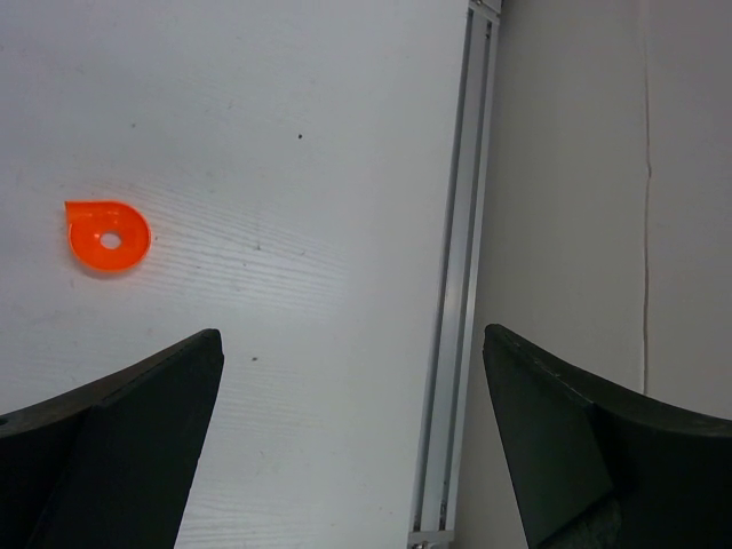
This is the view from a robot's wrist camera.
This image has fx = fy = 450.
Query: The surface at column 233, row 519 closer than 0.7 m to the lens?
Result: yep
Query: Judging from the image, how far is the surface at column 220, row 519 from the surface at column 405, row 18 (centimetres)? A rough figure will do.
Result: Around 49 cm.
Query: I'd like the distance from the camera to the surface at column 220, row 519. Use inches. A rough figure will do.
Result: Around 13 in.
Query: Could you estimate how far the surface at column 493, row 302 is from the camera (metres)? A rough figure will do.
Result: I'd estimate 0.49 m.
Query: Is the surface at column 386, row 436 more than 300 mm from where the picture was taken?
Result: yep
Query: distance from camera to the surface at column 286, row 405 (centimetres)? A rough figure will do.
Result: The surface at column 286, row 405 sits about 36 cm away.
